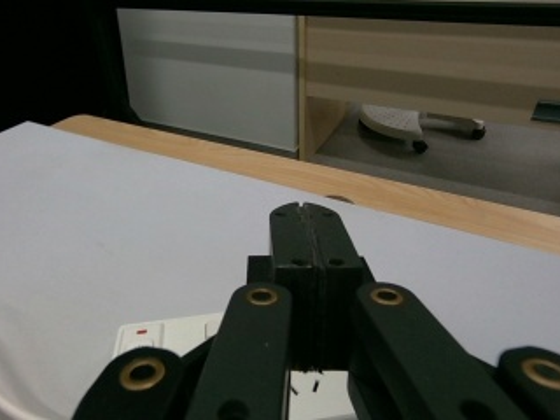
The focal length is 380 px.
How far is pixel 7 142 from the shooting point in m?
0.57

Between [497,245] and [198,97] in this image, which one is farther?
[198,97]

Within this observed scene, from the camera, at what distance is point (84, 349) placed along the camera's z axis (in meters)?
0.28

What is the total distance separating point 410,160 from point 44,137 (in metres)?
1.51

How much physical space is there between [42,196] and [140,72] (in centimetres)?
148.3

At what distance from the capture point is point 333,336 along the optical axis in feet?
0.26

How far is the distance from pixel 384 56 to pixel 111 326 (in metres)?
1.31

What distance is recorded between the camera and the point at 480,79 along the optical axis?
1.25 meters

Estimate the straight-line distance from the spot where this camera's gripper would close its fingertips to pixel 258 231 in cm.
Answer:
27.3

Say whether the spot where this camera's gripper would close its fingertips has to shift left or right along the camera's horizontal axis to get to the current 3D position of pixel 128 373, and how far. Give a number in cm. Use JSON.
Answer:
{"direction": "left", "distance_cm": 2.8}

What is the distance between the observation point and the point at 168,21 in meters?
1.55

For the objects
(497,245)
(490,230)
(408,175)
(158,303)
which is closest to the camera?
(158,303)

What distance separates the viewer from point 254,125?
165.3 centimetres

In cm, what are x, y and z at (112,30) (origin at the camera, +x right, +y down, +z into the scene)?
(-70.9, -76.2, 158.2)

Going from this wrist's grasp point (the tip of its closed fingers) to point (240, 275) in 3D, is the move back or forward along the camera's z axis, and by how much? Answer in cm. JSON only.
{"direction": "forward", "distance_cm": 22.2}

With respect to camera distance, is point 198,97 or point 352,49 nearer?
point 352,49

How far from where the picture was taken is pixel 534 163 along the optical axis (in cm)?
169.8

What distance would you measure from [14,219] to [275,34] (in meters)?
1.23

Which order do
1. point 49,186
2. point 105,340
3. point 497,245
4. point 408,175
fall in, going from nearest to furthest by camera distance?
point 105,340 → point 497,245 → point 49,186 → point 408,175

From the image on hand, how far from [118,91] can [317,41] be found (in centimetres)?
83.8

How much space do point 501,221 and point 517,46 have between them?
1017 mm

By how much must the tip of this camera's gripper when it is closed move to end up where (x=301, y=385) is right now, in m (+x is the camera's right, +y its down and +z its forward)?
(0.008, 0.099, 0.115)

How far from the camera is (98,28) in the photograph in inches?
56.12

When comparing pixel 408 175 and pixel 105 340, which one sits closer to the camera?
pixel 105 340

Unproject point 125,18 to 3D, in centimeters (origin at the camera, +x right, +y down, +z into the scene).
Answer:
(-67.4, -83.5, 162.4)

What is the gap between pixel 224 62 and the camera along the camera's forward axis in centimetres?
154.7

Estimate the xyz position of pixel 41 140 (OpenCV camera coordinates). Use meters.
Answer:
(-0.371, -0.107, 0.575)
